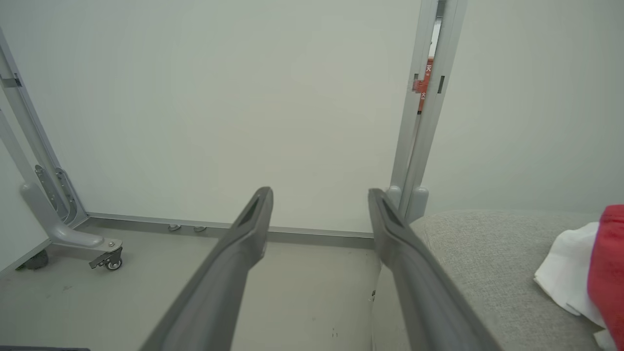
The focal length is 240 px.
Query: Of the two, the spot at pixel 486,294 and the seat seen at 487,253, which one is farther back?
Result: Farther: the seat seen at 487,253
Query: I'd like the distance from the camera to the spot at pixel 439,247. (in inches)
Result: Depth: 11.2 inches.
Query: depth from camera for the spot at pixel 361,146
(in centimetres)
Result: That's 56.6 centimetres.
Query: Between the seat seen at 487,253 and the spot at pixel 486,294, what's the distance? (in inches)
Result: Close to 2.1 inches.
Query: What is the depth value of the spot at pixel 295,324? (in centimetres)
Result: Estimated at 52.2 centimetres.
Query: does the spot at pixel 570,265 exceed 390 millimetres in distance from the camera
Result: no
